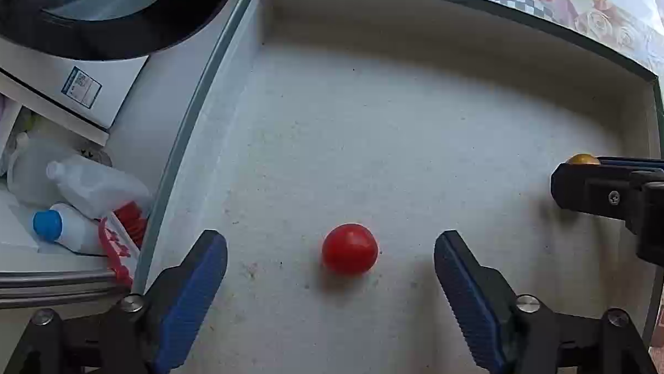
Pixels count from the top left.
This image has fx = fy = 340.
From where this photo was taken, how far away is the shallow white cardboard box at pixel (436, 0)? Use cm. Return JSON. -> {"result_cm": 13.7}
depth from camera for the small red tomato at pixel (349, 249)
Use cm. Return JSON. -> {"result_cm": 11.8}
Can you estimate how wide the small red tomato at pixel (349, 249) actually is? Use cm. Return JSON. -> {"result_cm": 2.1}
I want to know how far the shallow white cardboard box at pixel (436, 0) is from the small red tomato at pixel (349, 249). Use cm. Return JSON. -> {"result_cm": 11.1}
